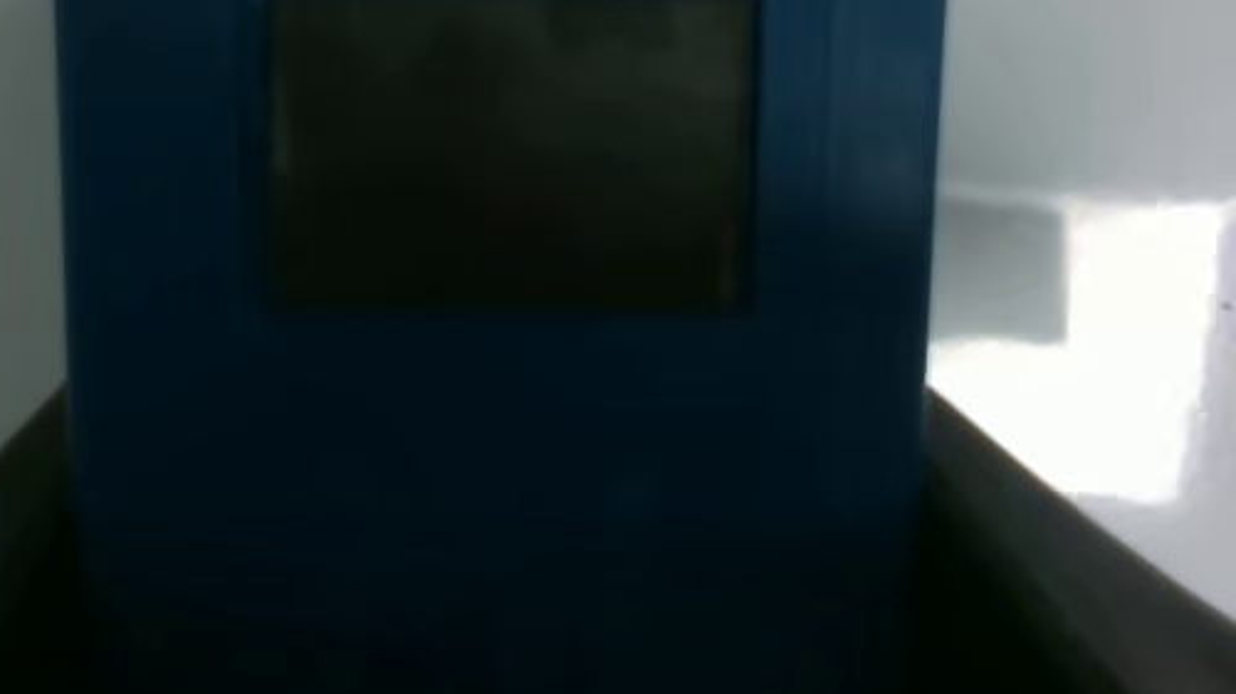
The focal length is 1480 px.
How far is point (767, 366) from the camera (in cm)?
10.0
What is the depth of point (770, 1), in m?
0.096
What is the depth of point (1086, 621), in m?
0.092
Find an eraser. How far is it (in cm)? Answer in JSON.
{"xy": [500, 287], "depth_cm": 9.8}
